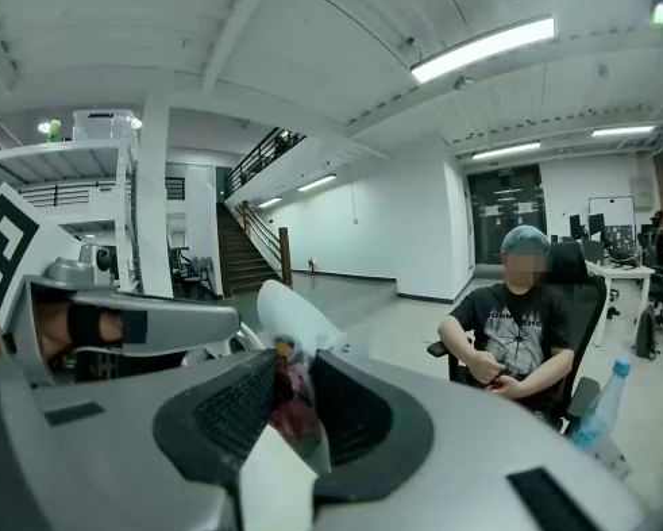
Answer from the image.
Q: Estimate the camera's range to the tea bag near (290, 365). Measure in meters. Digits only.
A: 0.10
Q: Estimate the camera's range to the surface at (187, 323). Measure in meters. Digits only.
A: 0.10
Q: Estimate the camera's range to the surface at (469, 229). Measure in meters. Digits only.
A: 4.34
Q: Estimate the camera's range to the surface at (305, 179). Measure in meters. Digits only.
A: 4.70
